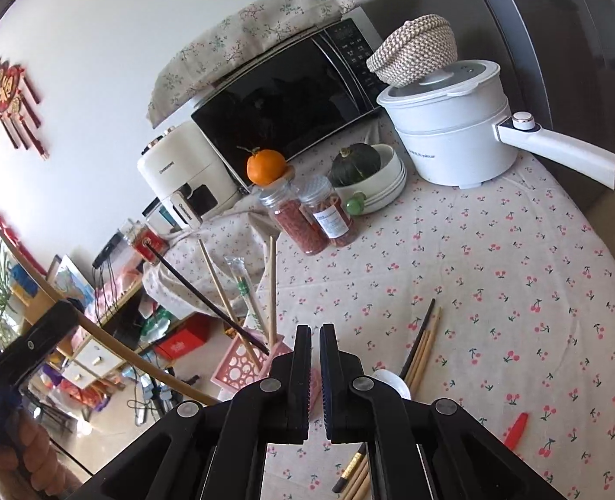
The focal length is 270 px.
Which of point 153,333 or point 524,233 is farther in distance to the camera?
point 153,333

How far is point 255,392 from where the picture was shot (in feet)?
0.239

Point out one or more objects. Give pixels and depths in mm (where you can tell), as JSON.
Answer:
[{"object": "white spoon", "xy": [394, 382]}, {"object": "pink holder", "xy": [245, 360], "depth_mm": 295}, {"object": "cherry-print tablecloth", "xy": [509, 263], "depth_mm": 261}, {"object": "squash", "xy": [370, 172], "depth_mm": 463}, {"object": "white pot", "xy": [452, 133], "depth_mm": 323}]

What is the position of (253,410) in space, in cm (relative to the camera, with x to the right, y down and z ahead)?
(-1.6, 4.5, 6.5)

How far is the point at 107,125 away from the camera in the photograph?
29.02 inches

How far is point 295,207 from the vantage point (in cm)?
44.9

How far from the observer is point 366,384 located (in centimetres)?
7.5

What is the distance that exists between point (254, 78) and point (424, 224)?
1.555 feet

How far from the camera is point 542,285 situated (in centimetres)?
21.1

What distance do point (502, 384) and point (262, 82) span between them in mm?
668

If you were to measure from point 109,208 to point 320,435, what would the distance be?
1.159 meters

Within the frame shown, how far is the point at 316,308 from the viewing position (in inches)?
15.80

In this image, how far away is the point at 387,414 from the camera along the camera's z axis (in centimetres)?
6.2

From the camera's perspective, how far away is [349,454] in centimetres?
21.3

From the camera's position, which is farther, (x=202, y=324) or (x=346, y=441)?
(x=202, y=324)

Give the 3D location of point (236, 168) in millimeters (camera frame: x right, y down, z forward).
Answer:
(-173, -199, 613)

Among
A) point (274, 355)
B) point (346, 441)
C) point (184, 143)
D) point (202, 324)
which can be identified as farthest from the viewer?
point (202, 324)

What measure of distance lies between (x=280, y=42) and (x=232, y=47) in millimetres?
108
